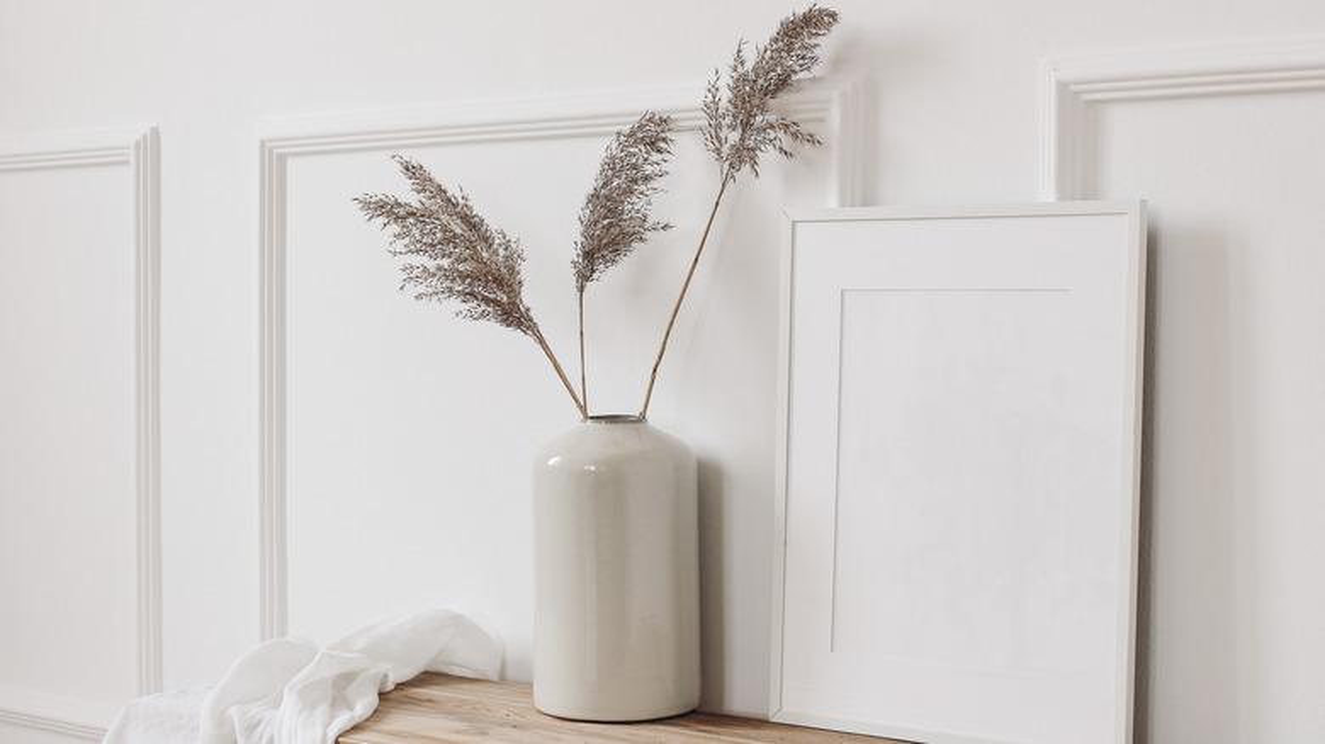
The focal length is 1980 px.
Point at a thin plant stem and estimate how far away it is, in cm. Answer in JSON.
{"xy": [683, 293], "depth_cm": 186.9}
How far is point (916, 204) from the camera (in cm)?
182.5
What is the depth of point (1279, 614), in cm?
171.5
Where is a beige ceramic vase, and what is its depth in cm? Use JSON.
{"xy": [615, 573], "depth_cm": 183.7}
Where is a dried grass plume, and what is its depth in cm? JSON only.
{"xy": [622, 197], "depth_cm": 185.5}
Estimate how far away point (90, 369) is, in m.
2.286
